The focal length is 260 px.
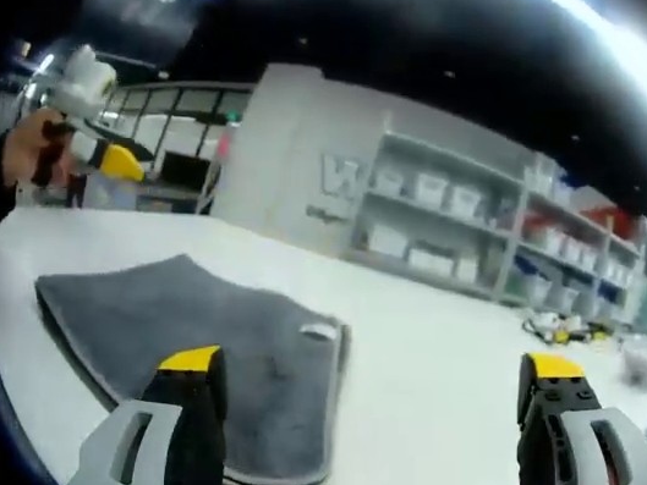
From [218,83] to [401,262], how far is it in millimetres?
3908

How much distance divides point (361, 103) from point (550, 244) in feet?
9.296

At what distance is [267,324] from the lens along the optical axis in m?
0.343

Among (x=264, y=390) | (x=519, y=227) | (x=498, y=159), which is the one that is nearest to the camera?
(x=264, y=390)

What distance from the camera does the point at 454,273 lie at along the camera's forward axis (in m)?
2.441

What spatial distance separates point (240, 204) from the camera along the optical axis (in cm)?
303.3

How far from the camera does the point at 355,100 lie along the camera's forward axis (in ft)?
9.028

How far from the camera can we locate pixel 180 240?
65.4 centimetres

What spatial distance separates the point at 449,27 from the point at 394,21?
54.7 cm

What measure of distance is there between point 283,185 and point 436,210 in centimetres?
170.9

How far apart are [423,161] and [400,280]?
1988 millimetres

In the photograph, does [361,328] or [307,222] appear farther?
[307,222]

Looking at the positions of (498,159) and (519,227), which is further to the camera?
(498,159)

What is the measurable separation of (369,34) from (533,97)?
6.431 feet

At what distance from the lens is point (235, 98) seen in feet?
11.529

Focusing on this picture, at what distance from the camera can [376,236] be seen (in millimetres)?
2494

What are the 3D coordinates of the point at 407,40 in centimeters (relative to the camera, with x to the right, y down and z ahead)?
(77.4, -210.6, 198.5)

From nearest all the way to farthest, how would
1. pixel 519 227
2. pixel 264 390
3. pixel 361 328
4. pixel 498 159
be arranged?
1. pixel 264 390
2. pixel 361 328
3. pixel 519 227
4. pixel 498 159

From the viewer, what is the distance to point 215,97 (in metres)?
3.575

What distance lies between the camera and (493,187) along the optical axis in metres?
2.462

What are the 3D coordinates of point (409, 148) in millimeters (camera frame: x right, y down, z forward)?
(831, -945, 2364)

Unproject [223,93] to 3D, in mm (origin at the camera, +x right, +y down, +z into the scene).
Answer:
(-1758, -2404, 3552)

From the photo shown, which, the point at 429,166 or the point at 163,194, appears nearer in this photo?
the point at 163,194
